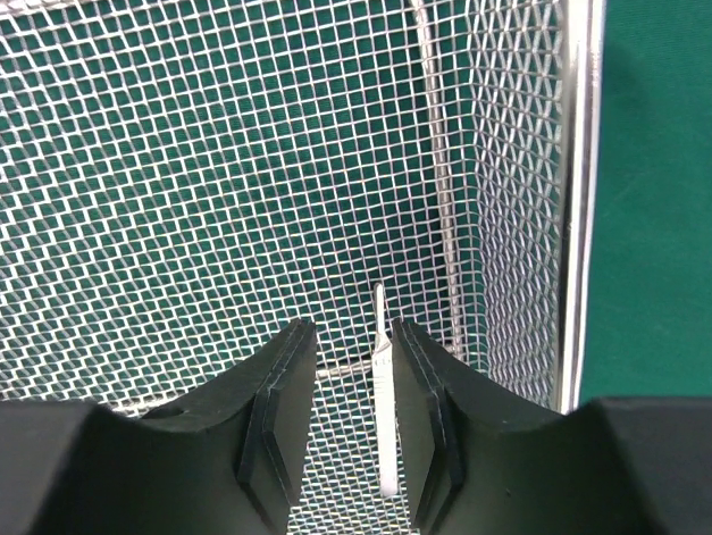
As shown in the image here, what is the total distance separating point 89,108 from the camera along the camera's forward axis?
0.145 metres

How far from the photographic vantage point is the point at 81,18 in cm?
13.3

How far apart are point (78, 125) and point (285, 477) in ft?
0.429

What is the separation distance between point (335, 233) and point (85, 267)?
0.317 feet

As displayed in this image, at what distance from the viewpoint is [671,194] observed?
0.171 meters

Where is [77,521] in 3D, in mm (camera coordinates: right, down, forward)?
(-19, 18, 30)

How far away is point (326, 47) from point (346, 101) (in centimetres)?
1.8

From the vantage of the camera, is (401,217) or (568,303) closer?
(568,303)

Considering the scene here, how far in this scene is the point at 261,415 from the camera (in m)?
0.074

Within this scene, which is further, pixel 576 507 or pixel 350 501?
pixel 350 501

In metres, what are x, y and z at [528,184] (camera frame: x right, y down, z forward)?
(0.048, -0.023, 0.124)

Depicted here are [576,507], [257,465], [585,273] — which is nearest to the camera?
[576,507]

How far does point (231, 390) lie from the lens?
84 mm

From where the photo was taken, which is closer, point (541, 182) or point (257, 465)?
point (257, 465)

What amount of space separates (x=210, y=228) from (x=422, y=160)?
0.269 feet

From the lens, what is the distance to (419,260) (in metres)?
0.176

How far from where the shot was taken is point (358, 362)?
0.198 meters

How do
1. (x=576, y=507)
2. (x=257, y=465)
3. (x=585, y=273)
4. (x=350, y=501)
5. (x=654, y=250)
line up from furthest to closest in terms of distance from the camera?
1. (x=350, y=501)
2. (x=654, y=250)
3. (x=585, y=273)
4. (x=257, y=465)
5. (x=576, y=507)

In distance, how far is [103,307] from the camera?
17.8 centimetres

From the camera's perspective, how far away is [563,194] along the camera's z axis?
0.335 ft

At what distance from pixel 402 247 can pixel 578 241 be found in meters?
0.079

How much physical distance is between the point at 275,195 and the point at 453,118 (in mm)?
68

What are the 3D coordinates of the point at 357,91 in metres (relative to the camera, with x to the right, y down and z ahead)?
(0.000, -0.058, 0.148)
